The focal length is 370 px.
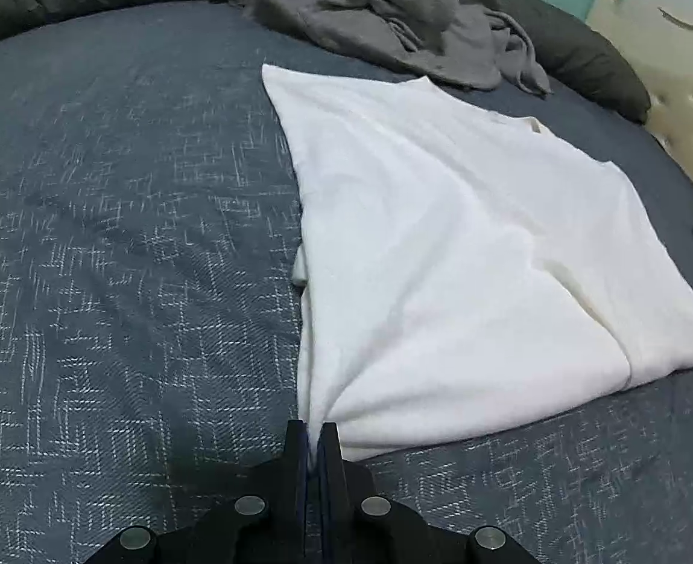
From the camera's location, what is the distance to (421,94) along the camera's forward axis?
1.104ft

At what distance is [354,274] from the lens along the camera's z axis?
0.17m

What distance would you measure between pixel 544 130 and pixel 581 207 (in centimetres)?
16.1

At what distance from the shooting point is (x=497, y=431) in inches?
6.08

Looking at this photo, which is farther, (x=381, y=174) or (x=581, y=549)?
(x=381, y=174)

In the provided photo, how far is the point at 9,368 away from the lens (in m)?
0.10

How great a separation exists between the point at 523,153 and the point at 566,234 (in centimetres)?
12.7

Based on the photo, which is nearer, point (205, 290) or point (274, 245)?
point (205, 290)

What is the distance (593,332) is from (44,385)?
291 mm

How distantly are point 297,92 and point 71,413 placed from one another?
0.907 feet

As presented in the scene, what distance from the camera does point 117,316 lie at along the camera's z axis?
131 millimetres

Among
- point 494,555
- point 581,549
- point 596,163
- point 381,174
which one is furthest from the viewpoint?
point 596,163

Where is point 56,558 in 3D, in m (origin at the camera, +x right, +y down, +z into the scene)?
(-0.100, 0.093, 0.071)

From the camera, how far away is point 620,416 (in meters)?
0.18

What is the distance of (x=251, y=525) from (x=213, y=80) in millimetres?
326

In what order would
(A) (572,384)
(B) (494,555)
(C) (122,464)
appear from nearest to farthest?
(B) (494,555) < (C) (122,464) < (A) (572,384)

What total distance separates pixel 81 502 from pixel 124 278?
96 mm

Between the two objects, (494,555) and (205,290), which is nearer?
(494,555)

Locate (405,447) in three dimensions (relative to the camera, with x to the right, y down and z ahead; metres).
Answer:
(0.025, 0.066, 0.139)

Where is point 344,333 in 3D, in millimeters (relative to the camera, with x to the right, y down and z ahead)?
(-1, 21, 151)

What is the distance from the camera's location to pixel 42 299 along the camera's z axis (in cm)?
12.4

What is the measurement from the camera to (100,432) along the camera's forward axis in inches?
4.10

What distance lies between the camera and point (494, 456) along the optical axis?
0.14 meters
